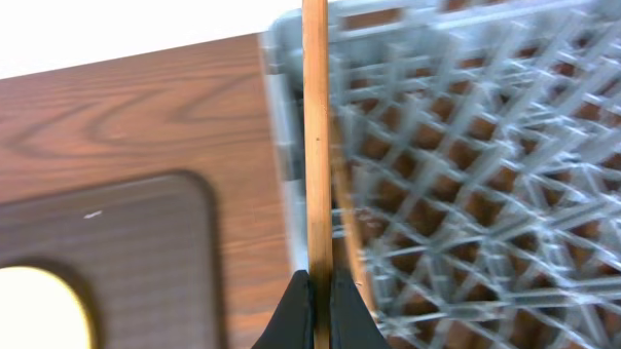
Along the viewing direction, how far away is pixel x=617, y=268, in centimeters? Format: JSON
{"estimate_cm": 26.3}
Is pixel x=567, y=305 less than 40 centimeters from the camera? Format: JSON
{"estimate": true}
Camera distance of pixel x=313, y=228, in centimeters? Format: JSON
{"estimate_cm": 8.5}
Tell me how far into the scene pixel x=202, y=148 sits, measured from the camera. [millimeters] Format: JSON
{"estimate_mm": 364}
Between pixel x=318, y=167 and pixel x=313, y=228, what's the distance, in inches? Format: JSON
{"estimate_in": 0.6}
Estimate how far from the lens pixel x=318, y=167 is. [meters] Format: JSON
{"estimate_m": 0.083}
